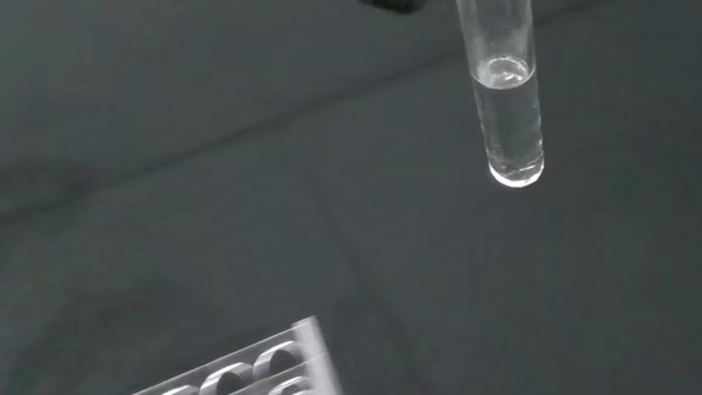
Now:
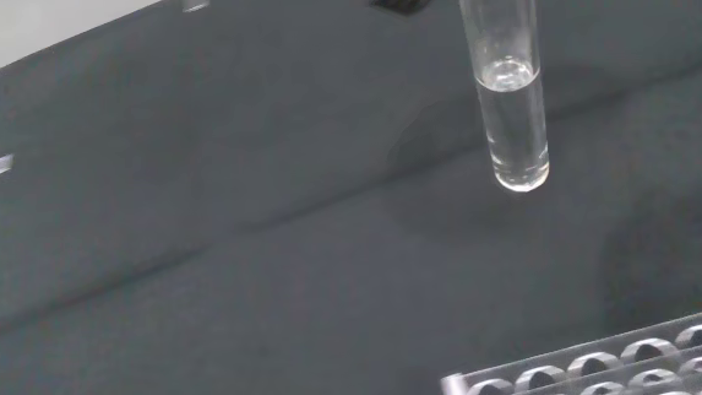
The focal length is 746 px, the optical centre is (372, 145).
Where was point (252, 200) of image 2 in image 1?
out of view
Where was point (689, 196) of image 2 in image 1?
[111, 301]
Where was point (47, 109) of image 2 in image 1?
out of view
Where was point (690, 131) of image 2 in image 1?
[130, 233]
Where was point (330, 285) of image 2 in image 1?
out of view
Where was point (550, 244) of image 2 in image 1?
out of view
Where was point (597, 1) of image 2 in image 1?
[78, 99]
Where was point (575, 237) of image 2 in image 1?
out of view
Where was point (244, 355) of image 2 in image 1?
out of view
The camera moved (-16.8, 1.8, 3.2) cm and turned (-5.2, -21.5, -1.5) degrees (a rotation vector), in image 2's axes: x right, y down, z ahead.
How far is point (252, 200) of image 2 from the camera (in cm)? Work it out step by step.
Match in image 1: out of view, so can't triangulate
Estimated depth ≈ 56.3 cm
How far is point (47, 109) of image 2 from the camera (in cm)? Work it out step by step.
Match in image 1: out of view, so can't triangulate
Estimated depth ≈ 72.9 cm
